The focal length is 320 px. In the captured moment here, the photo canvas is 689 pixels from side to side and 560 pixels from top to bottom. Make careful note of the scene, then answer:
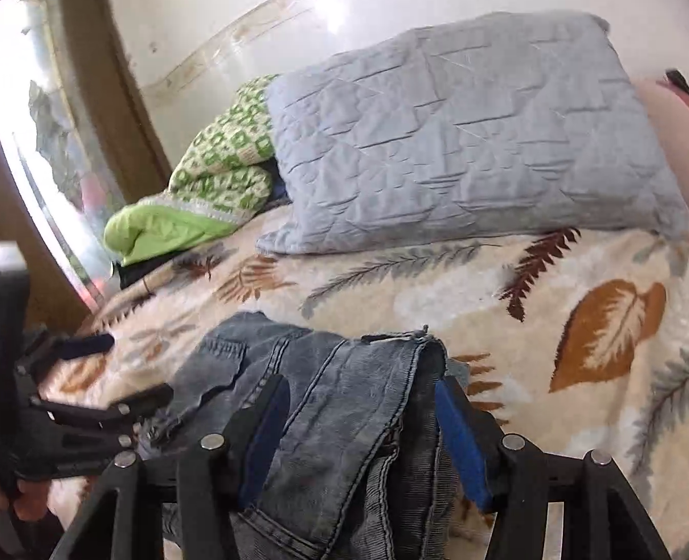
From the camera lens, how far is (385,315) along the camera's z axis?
1.057 feet

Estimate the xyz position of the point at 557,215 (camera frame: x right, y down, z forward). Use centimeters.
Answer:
(25.5, -8.1, 31.2)

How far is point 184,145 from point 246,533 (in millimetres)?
1351

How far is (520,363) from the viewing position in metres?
0.224

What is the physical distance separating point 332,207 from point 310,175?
0.233 ft

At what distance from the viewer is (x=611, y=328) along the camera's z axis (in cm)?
20.7

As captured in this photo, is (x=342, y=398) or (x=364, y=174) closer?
(x=342, y=398)

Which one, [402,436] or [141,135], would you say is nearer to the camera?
[402,436]

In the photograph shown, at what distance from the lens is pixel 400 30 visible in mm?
585

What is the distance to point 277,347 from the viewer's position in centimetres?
24.2

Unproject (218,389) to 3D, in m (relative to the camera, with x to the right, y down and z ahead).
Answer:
(-0.106, 0.090, 0.237)

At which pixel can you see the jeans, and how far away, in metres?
[352,447], 0.168 metres

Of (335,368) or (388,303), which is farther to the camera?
(388,303)

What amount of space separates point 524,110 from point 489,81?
6.5 cm

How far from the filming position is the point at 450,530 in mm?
138

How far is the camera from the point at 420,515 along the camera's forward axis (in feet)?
0.408

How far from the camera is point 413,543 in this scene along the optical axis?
111 mm

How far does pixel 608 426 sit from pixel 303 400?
0.223 m
